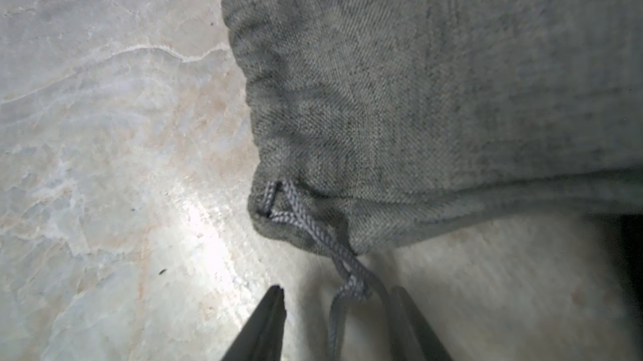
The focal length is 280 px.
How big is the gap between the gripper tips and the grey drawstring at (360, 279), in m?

0.010

